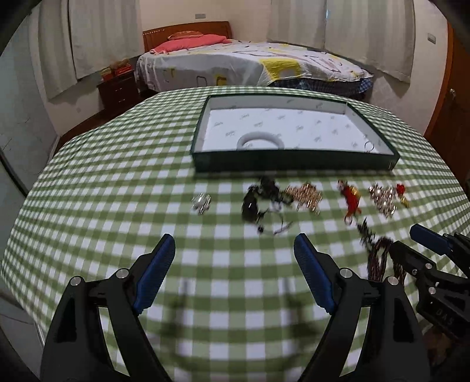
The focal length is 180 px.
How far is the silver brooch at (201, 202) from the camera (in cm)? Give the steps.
Real size ~ 2.3 cm
Edges: (193, 209), (209, 196)
Apparent size = sqrt((209 - 193)**2 + (209 - 196)**2) = 21 px
Depth = focal length * real size / apparent size = 180 * 2.3 / 21 = 19.7 cm
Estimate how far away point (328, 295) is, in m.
0.062
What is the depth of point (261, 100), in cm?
34.9
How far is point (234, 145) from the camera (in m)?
0.268
